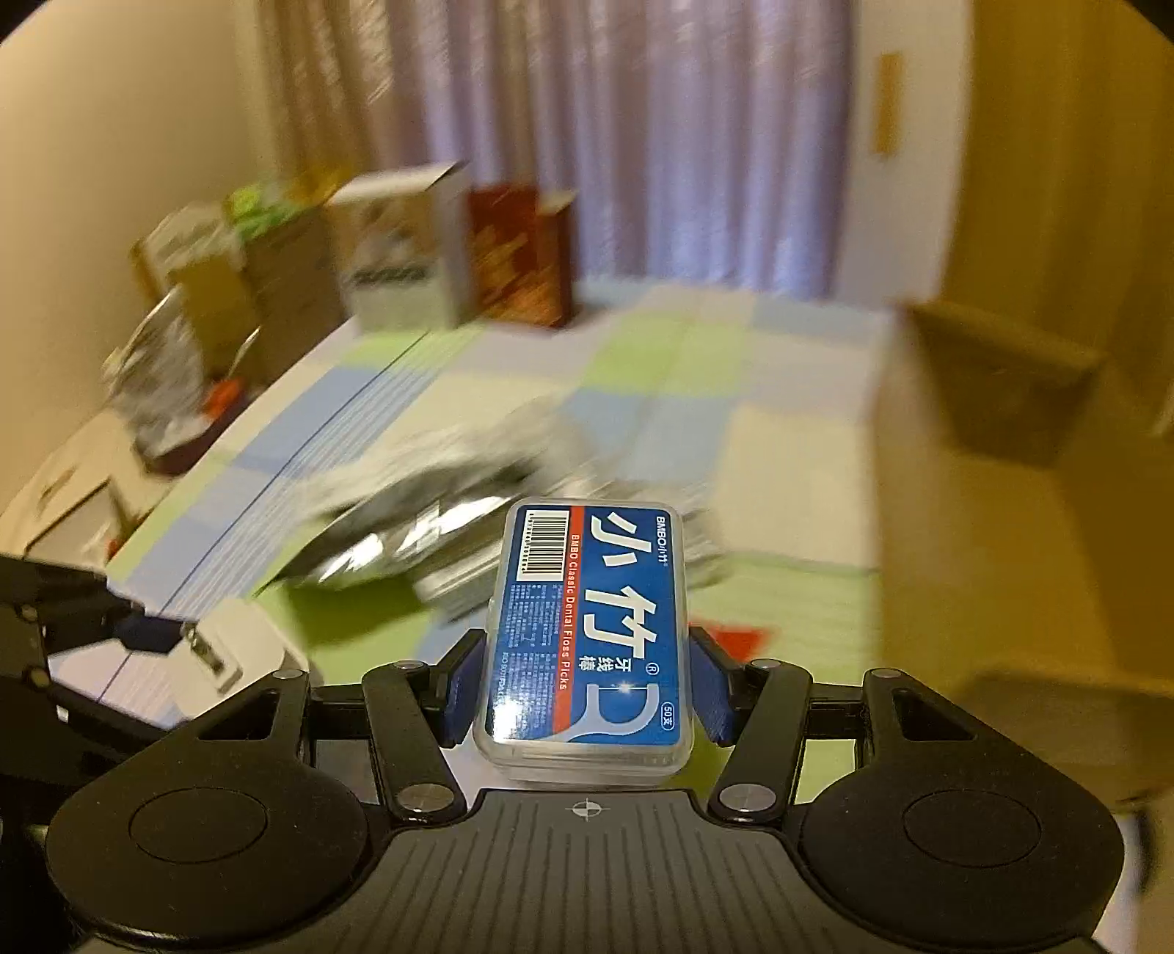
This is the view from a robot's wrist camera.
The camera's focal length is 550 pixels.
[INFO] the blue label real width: 4 centimetres
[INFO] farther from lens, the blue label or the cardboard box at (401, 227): the cardboard box
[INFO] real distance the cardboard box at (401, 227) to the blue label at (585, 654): 55 centimetres
